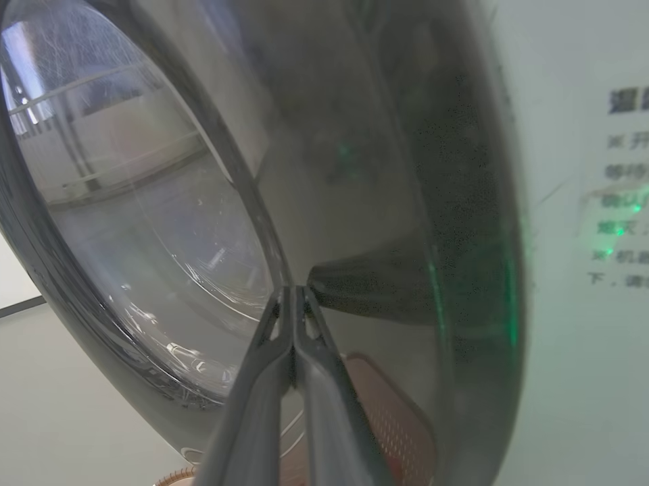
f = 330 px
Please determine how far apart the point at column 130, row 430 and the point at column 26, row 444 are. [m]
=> Around 0.257 m.
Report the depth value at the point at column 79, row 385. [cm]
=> Around 75.7 cm.
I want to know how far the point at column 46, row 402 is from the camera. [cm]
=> Around 72.0 cm.
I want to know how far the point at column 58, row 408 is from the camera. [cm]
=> Around 69.7 cm.
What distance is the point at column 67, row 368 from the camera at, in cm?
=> Around 82.5 cm.
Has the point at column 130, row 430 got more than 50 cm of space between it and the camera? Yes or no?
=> Yes.
